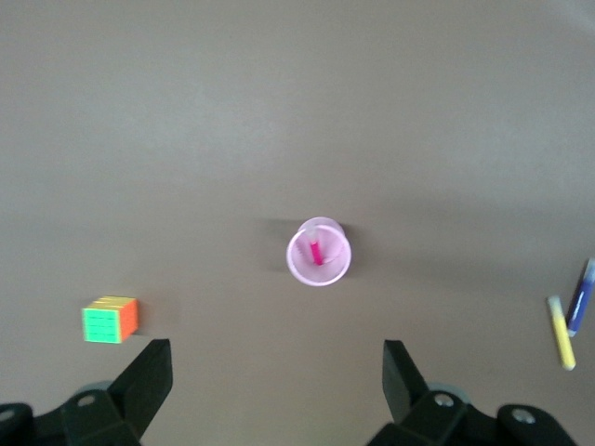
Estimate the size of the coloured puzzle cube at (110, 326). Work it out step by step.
Real size ≈ 8.2 cm
Edges: (110, 296), (110, 343)
Size in the image = 343 - 296 = 47 px
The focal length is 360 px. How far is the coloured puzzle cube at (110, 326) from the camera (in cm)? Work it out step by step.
Distance from the camera = focal length × real size / size in the image = 360 × 8.2 / 47 = 62.8 cm
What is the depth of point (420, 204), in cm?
58.8
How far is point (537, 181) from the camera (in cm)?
56.8
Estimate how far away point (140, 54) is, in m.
0.578
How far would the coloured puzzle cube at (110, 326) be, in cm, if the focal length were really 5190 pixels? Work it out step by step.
Distance from the camera = focal length × real size / size in the image = 5190 × 8.2 / 47 = 905.5 cm
